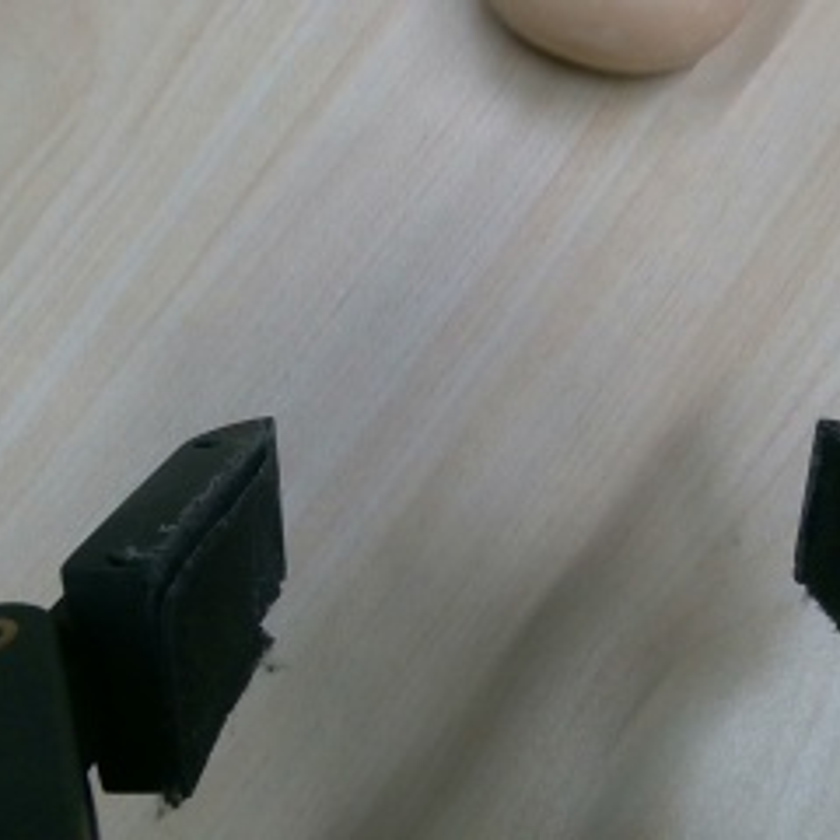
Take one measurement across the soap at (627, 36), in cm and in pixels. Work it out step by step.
True span ≈ 3.6 cm
Opposite edges: (519, 36), (726, 36)
Span in pixels = 726 − 519 = 207 px
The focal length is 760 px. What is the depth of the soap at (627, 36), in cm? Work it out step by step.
Distance from the camera = focal length × true span / span in pixels = 760 × 3.6 / 207 = 13.2 cm
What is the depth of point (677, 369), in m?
0.136
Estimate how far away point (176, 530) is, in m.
0.070
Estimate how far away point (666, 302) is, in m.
0.138
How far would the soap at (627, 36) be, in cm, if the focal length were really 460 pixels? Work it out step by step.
Distance from the camera = focal length × true span / span in pixels = 460 × 3.6 / 207 = 8.0 cm
